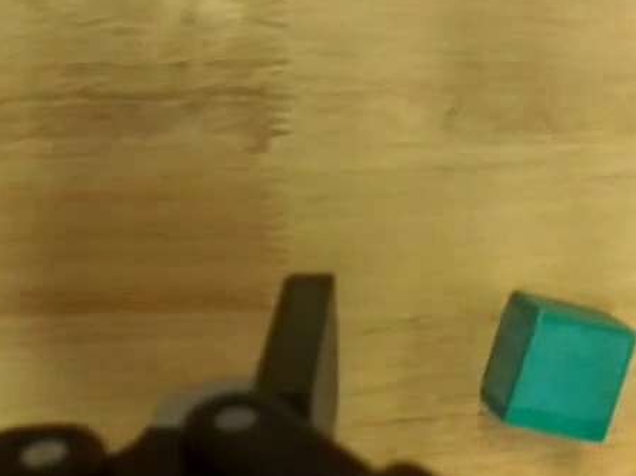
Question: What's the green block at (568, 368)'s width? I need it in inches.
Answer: 1.5 inches.

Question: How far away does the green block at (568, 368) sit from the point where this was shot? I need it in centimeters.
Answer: 29.8 centimeters.

